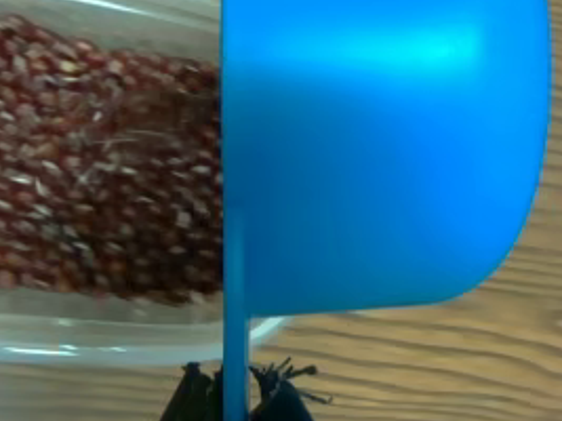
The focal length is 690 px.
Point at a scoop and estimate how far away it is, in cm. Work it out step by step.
Pixel: (384, 62)
Endpoints: (224, 156), (542, 156)
Size in the image = 542 − 224 = 318 px
True size ≈ 4.2 cm
Distance = focal length × true size ÷ size in the image = 690 × 4.2 ÷ 318 = 9.1 cm
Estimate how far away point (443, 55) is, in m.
0.086
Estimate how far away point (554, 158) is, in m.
0.343
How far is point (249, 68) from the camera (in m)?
0.083
